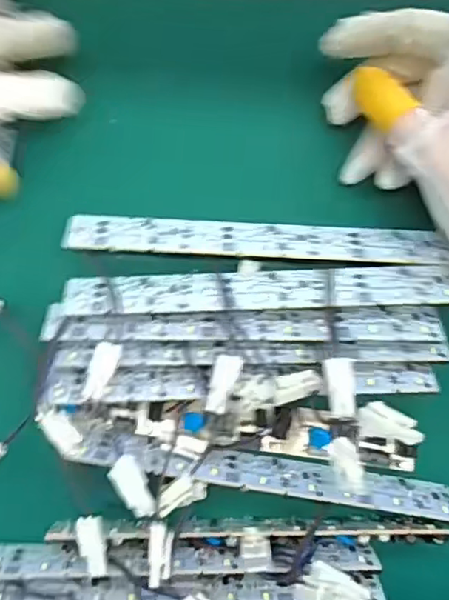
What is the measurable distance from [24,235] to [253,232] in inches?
5.25

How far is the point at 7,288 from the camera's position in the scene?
339 mm

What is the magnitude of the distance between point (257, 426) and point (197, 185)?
154mm

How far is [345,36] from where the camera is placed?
0.289 meters

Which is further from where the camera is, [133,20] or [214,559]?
[133,20]

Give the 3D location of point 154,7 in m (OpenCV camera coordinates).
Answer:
(-0.042, -0.178, 0.350)

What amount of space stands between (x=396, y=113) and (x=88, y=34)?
0.184 meters

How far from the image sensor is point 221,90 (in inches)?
14.31

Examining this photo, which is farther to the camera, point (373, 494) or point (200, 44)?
point (200, 44)

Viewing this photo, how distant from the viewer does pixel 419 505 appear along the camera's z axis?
0.296 metres

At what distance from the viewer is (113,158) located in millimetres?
353

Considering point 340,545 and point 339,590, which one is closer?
point 339,590

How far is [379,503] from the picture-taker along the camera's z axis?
0.292 m

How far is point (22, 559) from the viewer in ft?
0.943

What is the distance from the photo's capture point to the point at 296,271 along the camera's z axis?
300mm

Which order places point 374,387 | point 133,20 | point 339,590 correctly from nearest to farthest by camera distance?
point 339,590, point 374,387, point 133,20

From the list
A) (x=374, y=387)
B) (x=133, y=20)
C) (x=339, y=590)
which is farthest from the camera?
(x=133, y=20)

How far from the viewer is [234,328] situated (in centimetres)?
29.0

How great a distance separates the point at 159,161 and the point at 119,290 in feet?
0.354

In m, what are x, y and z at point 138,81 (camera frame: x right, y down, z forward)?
(-0.053, -0.134, 0.353)

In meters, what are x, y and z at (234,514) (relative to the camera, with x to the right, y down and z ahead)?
(0.004, 0.111, 0.310)

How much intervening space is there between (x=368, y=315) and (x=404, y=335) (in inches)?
0.79

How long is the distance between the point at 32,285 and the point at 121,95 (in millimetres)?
127
